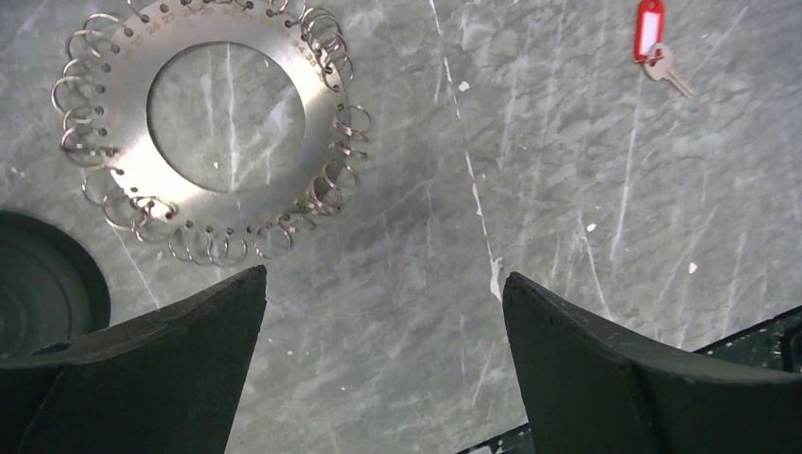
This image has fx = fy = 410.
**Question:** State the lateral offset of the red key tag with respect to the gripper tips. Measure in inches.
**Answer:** right 7.3

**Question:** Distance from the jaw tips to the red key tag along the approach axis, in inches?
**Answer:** 8.6

